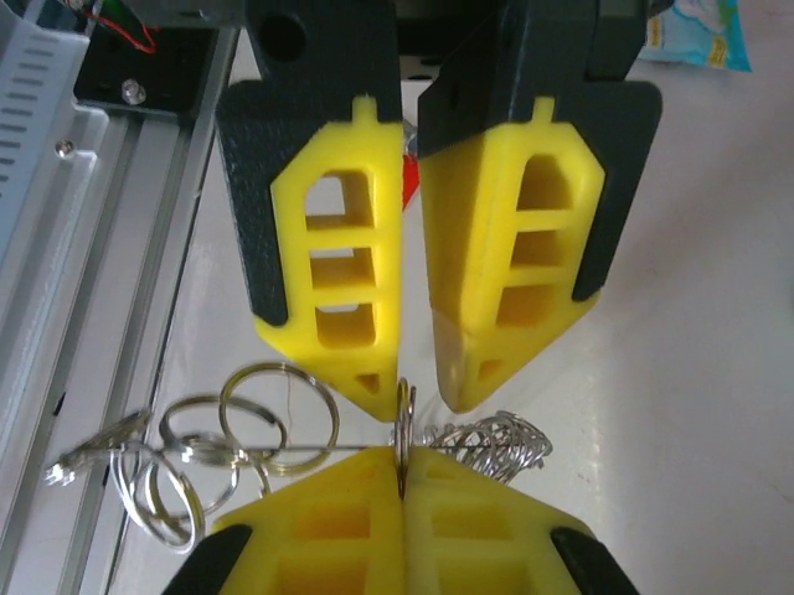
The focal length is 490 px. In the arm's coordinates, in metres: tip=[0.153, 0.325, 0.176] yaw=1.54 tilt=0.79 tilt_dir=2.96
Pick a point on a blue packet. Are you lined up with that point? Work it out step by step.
Blue packet: pixel (699, 31)
Going straight down, the gripper lands at: (350, 460)
Gap right in the image ≈ 0.237 m
Gap up in the image ≈ 0.292 m
Image right, in the arm's axes = (cos(yaw), sin(yaw)) = (cos(1.54), sin(1.54)) = (0.031, 1.000)
Image up, in the arm's axes = (-sin(yaw), cos(yaw)) = (-1.000, 0.031)
Move = gap right × image right + gap up × image up = 0.237 × (0.031, 1.000) + 0.292 × (-1.000, 0.031) = (-0.285, 0.246) m
New position = tip + move = (0.153, 0.325) + (-0.285, 0.246) = (-0.132, 0.571) m
Distance to move = √((-0.285)² + 0.246²) = 0.376 m
Lined up (within 0.02 m)? 0.376 ≥ 0.02, so no
